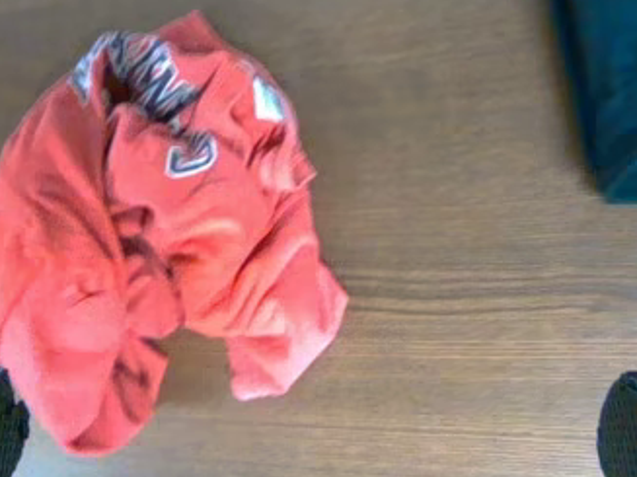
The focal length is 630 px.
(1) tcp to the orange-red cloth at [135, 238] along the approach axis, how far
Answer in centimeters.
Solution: ~28.7 cm
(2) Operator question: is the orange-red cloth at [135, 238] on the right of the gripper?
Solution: no
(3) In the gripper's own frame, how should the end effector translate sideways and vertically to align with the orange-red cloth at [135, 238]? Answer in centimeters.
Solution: left: 11.6 cm, then down: 14.1 cm
